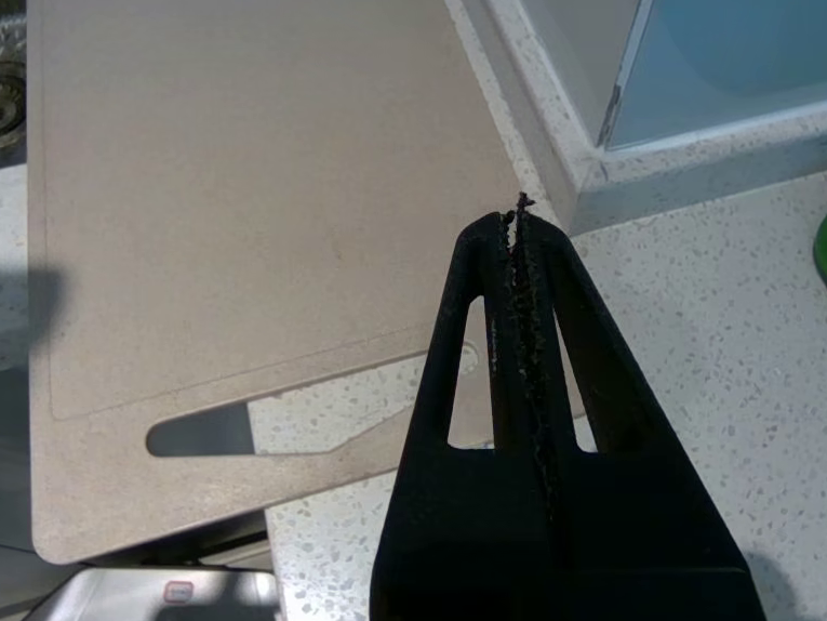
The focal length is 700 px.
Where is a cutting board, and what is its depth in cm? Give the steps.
Position in the image: (271, 160)
Edge pixels: (30, 265), (514, 178)
Size in pixels = sqrt((514 - 30)^2 + (265 - 178)^2) = 492 px
Physical size: about 24.7 cm
Depth = focal length * physical size / size in pixels = 700 * 24.7 / 492 = 35.1 cm
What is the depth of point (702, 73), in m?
0.293
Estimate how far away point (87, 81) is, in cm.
39.7
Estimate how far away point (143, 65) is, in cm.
40.3
